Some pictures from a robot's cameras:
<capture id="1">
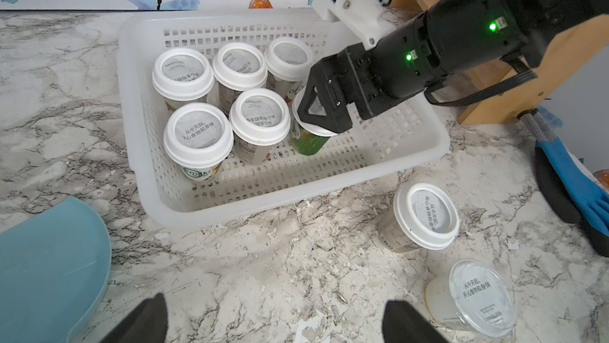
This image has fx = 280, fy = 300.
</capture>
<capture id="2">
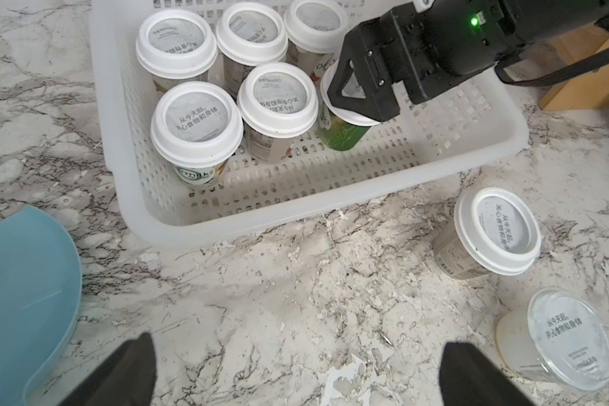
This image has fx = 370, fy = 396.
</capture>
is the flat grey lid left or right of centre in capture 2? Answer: right
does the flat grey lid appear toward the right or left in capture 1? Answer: right
